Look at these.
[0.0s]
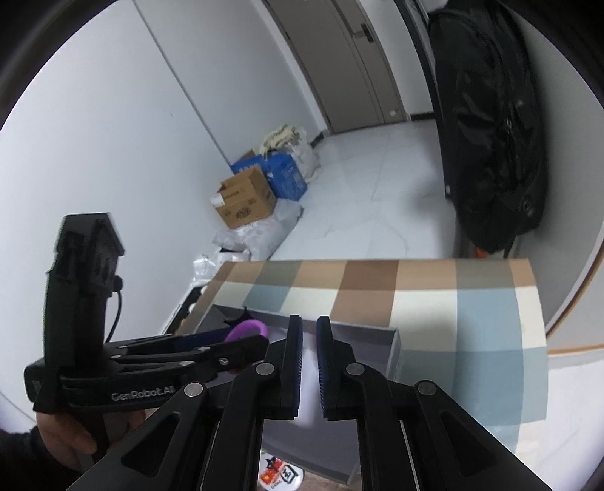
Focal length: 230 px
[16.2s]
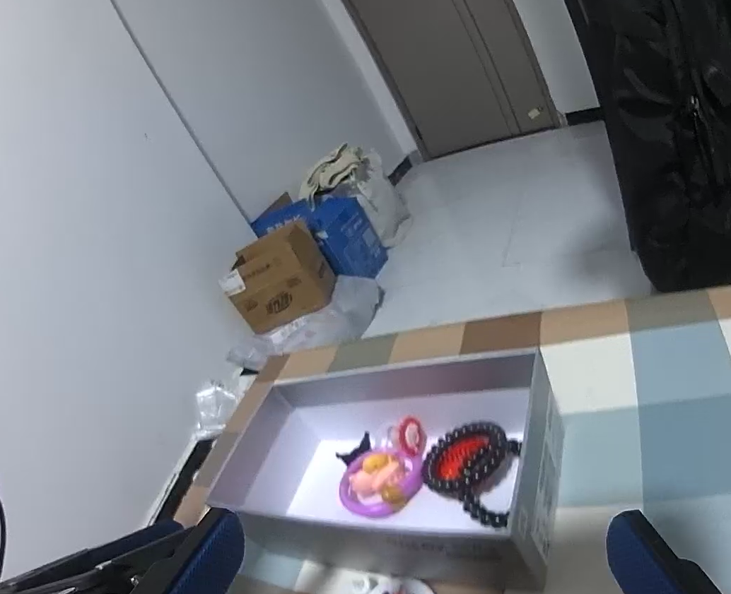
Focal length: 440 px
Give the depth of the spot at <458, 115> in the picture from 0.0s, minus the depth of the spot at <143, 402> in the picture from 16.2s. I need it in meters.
-0.781 m
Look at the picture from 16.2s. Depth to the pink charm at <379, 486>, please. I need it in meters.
0.225 m
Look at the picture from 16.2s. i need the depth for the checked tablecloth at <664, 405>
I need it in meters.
0.188 m
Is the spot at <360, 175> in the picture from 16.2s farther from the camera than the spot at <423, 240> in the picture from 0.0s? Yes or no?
yes
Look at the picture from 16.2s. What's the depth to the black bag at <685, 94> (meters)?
0.266 m
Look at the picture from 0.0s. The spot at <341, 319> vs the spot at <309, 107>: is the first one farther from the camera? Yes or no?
no
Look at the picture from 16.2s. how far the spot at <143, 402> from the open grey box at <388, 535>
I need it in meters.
1.046 m
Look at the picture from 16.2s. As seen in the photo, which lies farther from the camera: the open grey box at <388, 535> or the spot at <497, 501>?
the spot at <497, 501>
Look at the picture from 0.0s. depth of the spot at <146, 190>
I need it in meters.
0.817 m
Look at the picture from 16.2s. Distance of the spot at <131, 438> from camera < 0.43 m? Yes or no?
no
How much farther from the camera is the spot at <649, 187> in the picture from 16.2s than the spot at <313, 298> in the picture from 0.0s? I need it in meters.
0.104 m
